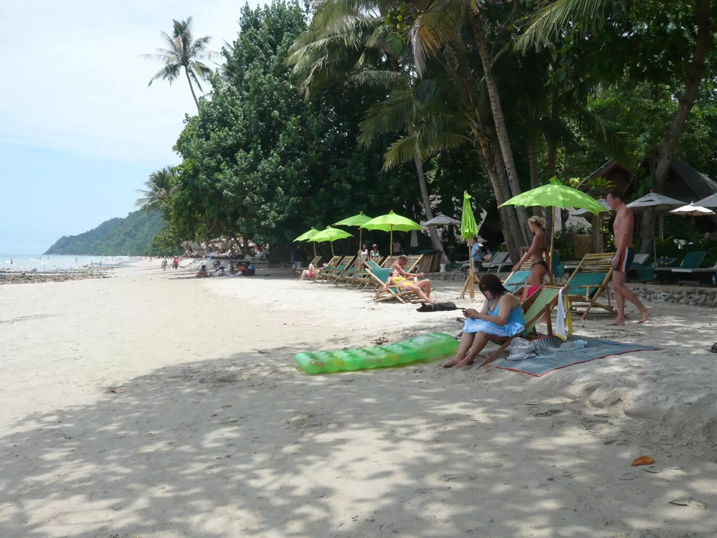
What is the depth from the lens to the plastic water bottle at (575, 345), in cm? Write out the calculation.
Edge pixels: (559, 347), (587, 343)
Actual size across the view ≈ 25.2 cm
Apparent size = sqrt((587 - 559)^2 + (347 - 343)^2) = 28 px
Focal length ≈ 620 px
Depth = focal length * actual size / apparent size = 620 * 25.2 / 28 = 558.0 cm
